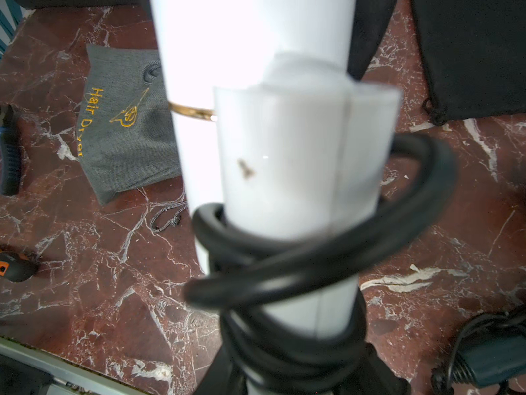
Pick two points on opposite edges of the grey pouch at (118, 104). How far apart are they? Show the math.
Real size ≈ 18.1 cm
Edges: (108, 48), (133, 188)
Size in pixels = √((133 − 108)² + (188 − 48)²) = 142 px
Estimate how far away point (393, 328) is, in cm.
24.5
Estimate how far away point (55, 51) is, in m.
0.41
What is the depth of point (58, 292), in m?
0.31
